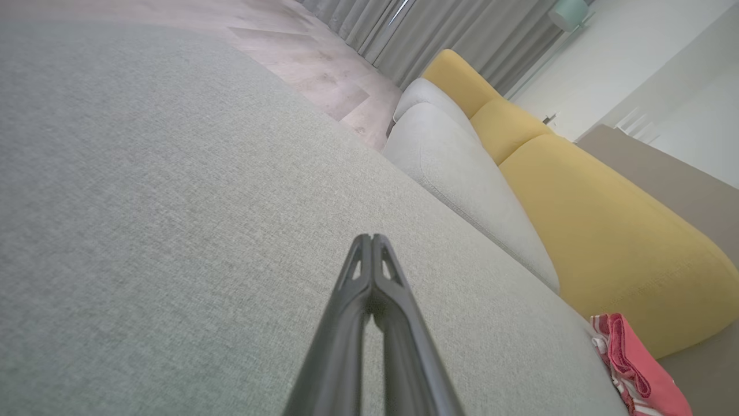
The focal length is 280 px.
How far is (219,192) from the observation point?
0.629 ft

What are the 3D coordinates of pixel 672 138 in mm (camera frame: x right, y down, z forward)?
(1634, -438, 1435)

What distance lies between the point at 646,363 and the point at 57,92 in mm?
734

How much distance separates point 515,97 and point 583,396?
3322 millimetres

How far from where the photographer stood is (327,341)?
0.06 m

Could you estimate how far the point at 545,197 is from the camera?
112.6 cm

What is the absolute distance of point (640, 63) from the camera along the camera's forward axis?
1.59 metres

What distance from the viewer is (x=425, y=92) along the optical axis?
1.80 m

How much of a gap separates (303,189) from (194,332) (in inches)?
5.52

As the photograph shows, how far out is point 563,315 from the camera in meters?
0.46

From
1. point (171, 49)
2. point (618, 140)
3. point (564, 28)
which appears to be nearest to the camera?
point (171, 49)

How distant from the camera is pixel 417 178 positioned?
667 mm

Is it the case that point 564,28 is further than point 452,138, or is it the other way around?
point 564,28

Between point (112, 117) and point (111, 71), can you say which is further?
point (111, 71)

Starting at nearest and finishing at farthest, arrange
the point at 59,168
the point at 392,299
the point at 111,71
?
1. the point at 392,299
2. the point at 59,168
3. the point at 111,71

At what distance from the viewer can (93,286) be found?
0.12 m

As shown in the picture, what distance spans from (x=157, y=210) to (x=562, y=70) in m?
3.19

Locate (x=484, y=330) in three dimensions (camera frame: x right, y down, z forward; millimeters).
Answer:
(111, 106, 270)

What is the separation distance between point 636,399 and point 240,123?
0.60 metres

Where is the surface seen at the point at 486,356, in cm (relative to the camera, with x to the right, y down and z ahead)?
(10.5, 12.2, 24.8)

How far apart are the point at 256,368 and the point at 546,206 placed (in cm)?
120.8

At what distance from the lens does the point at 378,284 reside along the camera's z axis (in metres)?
0.08

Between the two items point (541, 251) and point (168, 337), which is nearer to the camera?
point (168, 337)
